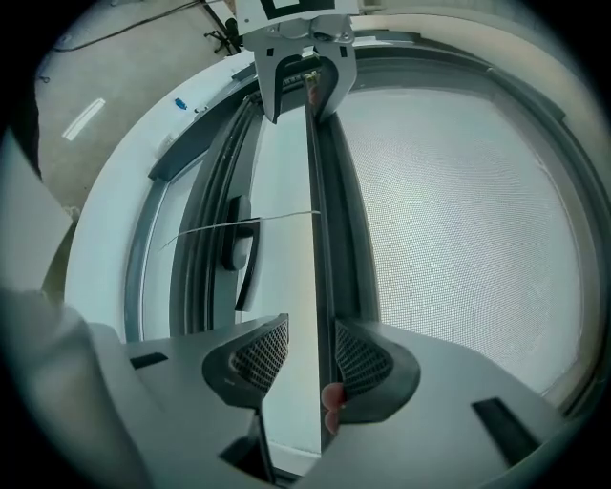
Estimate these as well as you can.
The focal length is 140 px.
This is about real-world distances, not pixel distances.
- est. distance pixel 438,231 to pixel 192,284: 32 centimetres.
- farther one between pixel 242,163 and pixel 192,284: Pixel 242,163.
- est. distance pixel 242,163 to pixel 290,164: 9 centimetres.
